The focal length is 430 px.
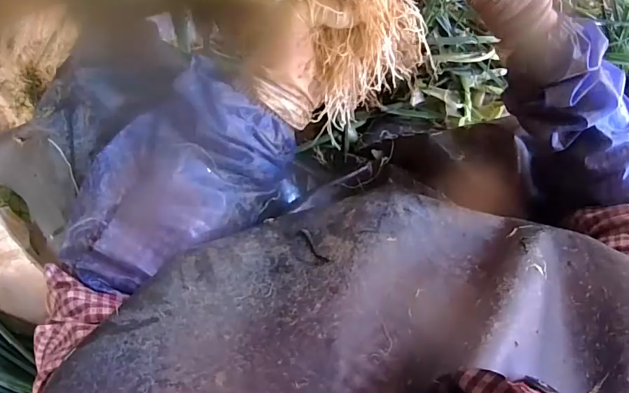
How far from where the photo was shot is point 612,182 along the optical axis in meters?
0.296

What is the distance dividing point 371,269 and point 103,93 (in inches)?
10.14

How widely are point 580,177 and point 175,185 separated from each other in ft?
1.047

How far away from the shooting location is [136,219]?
0.953 ft

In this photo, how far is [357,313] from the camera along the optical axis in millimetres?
224

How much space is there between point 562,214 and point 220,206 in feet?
0.980

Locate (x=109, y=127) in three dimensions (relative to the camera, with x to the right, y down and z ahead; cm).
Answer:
(-17.1, -5.1, 32.4)

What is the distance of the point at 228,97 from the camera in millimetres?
295

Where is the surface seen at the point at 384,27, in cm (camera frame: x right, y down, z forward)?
(4.7, -11.4, 27.3)

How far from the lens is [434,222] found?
28.2 centimetres

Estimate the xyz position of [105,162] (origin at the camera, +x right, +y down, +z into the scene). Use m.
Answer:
(-0.155, -0.021, 0.291)

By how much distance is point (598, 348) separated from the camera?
16.6 cm

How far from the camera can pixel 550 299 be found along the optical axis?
192mm

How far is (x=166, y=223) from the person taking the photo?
11.53 inches

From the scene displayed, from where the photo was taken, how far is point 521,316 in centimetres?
17.8
